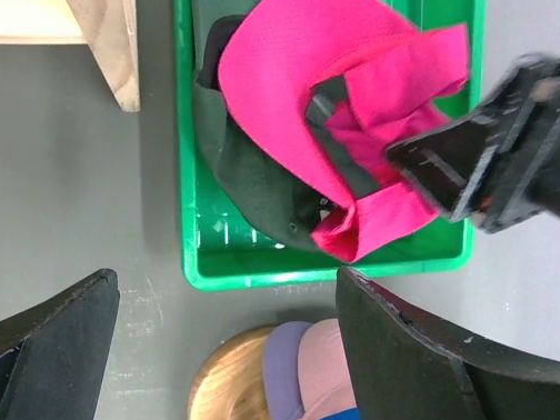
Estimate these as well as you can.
If a crop box centered on the pink fabric cap @ (317, 28) were slid until it was centered on the wooden disc @ (228, 410), would it slide left or right?
A: left
B: right
-> A
Picture this frame reflected across its horizontal center line. On which side of the wooden disc @ (228, 410), left or right, does the pink fabric cap @ (317, 28) land?
A: left
B: right
-> B
